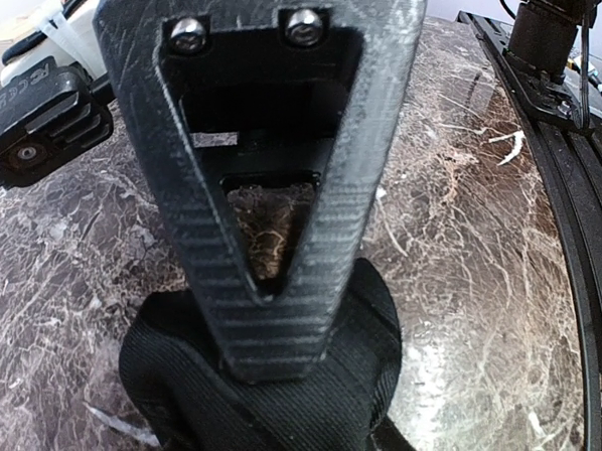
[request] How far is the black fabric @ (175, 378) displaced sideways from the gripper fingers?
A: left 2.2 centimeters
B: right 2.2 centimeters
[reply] A
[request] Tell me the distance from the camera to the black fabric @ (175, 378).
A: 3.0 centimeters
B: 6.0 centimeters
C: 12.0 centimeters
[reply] B
